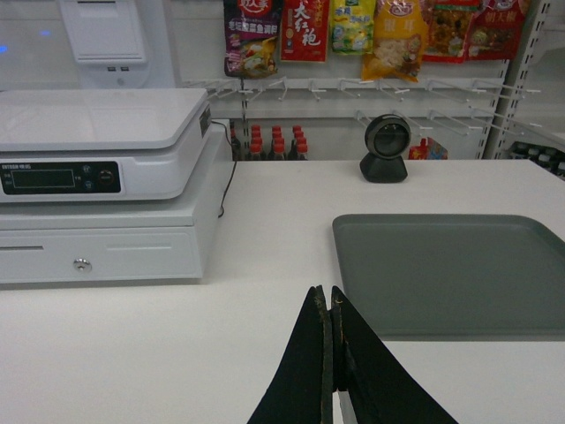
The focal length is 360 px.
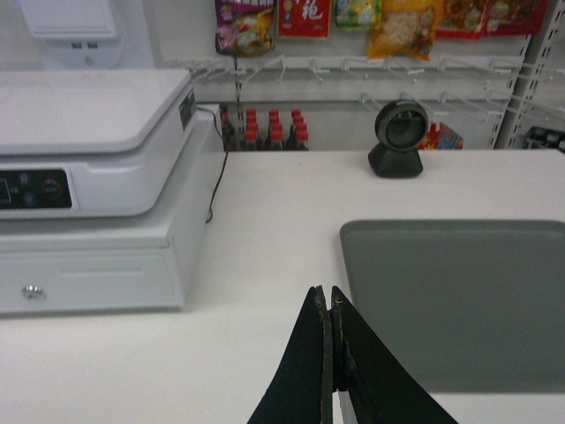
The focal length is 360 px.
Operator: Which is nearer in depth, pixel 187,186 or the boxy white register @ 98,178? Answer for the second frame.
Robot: The boxy white register @ 98,178.
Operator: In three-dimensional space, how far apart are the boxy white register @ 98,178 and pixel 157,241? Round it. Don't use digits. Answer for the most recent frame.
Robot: Seven centimetres.
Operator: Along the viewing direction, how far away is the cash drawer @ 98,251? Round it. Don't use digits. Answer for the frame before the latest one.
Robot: Forty-three centimetres.
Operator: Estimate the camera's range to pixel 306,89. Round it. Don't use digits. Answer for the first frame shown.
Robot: One hundred eighteen centimetres.
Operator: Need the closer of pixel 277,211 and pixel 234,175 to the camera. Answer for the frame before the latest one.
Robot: Pixel 277,211.
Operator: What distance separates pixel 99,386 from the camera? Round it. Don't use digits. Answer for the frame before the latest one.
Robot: Thirty-four centimetres.
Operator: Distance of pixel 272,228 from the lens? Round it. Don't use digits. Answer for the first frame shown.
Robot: Fifty-nine centimetres.
